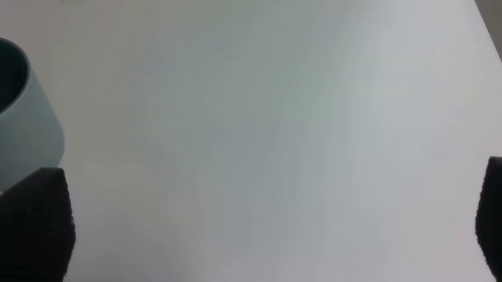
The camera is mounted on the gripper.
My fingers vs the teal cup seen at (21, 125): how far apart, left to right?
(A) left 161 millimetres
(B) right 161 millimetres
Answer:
(A)
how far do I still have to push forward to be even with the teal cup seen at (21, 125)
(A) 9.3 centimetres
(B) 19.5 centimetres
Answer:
(B)
